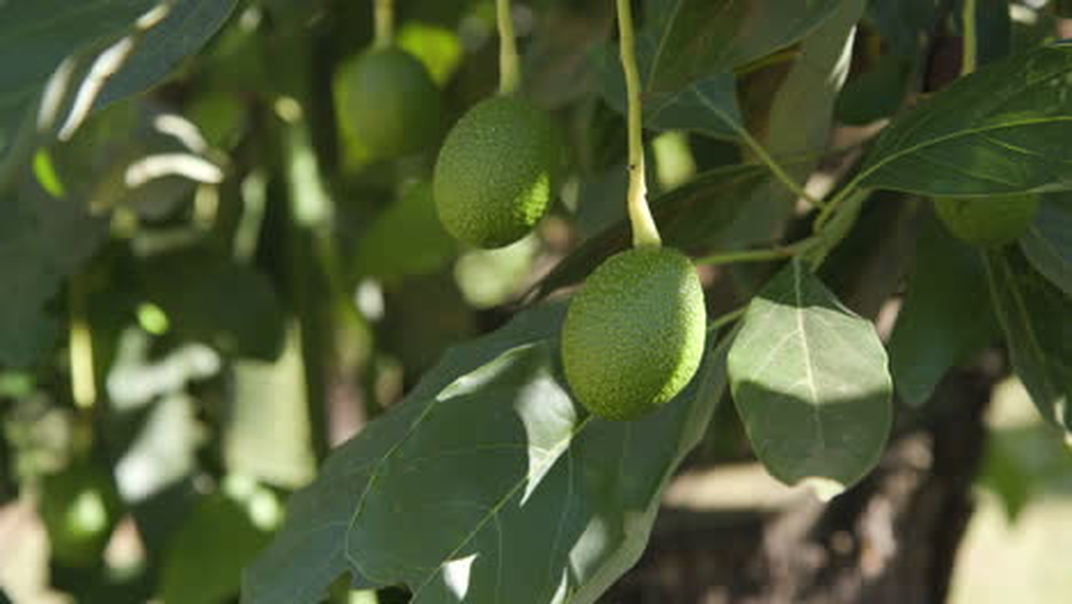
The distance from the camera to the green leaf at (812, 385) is 1.196 metres.
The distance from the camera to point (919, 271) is 1.459 metres.
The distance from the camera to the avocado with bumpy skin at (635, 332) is 1.155 metres.
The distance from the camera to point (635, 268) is 1.173 metres.
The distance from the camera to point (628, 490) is 1.268 metres.
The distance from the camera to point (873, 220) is 1.523 metres.
